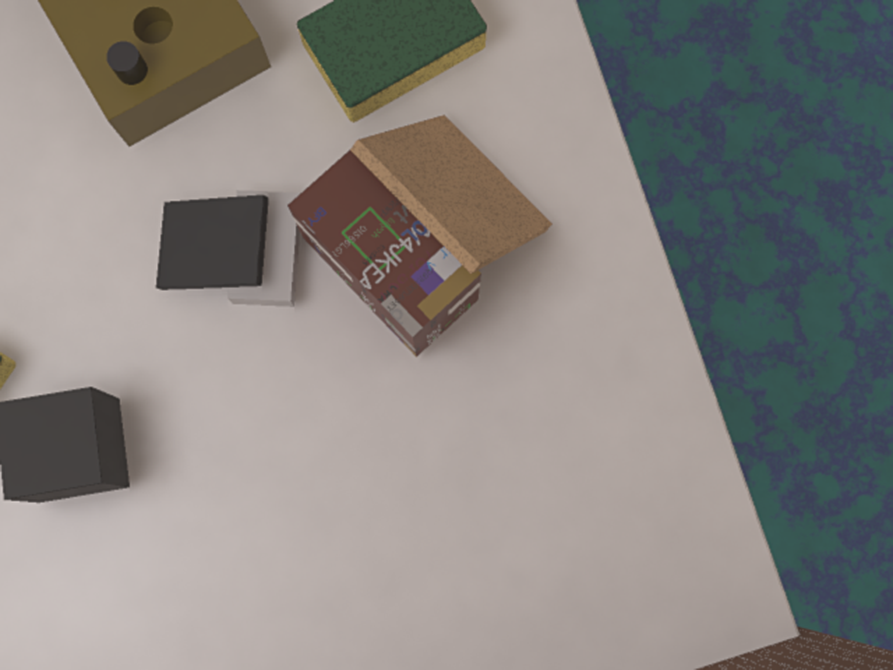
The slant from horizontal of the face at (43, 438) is 0°.
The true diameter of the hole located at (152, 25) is 1.1 in.
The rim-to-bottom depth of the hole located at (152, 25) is 0.9 in.
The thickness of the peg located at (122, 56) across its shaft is 0.8 in.
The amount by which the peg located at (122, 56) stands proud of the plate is 0.9 in.
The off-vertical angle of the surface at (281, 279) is 90°.
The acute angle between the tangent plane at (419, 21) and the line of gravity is 90°.
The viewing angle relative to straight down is 10°.
